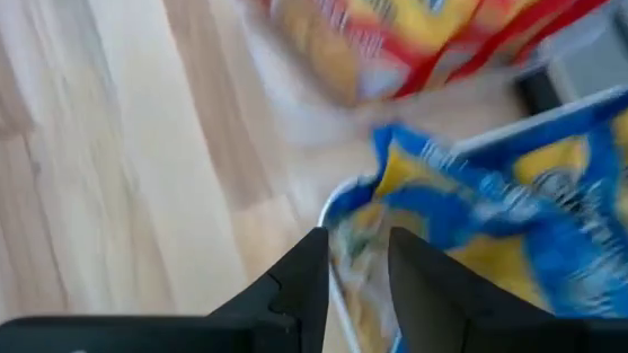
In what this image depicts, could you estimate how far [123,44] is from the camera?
239 millimetres

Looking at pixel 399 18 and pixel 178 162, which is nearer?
pixel 399 18

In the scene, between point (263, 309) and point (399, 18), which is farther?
point (399, 18)

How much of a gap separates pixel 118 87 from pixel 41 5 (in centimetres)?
7.5

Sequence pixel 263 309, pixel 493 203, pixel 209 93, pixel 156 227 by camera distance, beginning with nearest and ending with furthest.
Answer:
pixel 263 309, pixel 493 203, pixel 156 227, pixel 209 93

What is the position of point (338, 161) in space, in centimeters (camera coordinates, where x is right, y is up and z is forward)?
(1.7, 1.0, 24.4)

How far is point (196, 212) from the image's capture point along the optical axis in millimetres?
225

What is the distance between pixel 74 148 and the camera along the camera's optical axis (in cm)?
22.2

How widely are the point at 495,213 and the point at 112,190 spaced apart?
0.686ft

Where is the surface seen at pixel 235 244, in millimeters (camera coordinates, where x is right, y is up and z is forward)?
(-48, -42, 224)

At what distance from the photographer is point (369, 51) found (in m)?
0.20

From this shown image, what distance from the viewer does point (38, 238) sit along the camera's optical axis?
0.21 m

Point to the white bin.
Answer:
(346,319)

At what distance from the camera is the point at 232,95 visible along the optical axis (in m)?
0.24

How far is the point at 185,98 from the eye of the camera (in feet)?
0.78

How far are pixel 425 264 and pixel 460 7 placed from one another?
0.13 metres

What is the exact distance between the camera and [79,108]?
0.746 ft

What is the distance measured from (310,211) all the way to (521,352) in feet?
0.63
